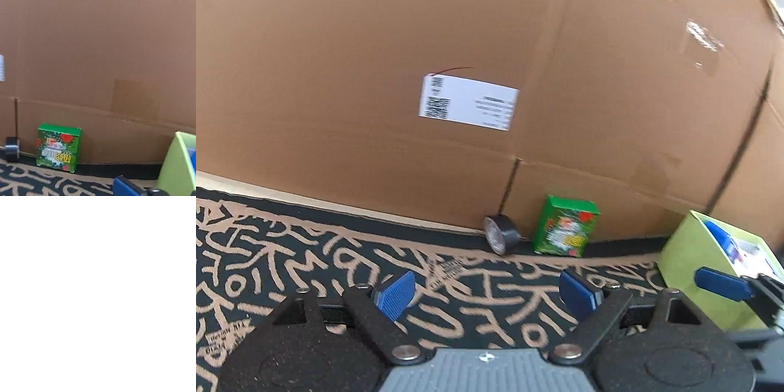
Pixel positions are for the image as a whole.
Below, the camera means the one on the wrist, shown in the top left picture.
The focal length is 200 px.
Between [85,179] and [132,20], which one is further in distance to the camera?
[85,179]

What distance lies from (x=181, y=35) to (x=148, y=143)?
16.4cm

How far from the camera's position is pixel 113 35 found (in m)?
0.259

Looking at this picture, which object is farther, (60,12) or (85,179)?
(85,179)

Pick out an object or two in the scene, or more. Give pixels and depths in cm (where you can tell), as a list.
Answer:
- lime-green bin (177,167)
- big cardboard box (67,31): 25.8 cm
- green carton (59,148): 29.0 cm

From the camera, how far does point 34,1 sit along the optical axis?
24.5cm

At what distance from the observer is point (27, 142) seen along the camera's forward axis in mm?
309

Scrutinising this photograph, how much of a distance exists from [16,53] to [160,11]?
202mm

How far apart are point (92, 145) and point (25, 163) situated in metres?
0.115

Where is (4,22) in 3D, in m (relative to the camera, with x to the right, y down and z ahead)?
(-0.124, -0.110, 0.253)

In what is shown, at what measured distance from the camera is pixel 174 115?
28.9 centimetres

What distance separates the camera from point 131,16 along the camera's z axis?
0.250 meters

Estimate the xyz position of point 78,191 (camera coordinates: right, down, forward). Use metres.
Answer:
(-0.023, 0.132, 0.270)

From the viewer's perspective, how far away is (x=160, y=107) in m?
0.286

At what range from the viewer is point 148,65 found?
269 millimetres

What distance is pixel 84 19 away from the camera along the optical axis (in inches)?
9.94

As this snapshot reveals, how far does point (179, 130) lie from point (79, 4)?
0.225m

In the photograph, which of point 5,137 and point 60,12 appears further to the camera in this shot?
point 5,137
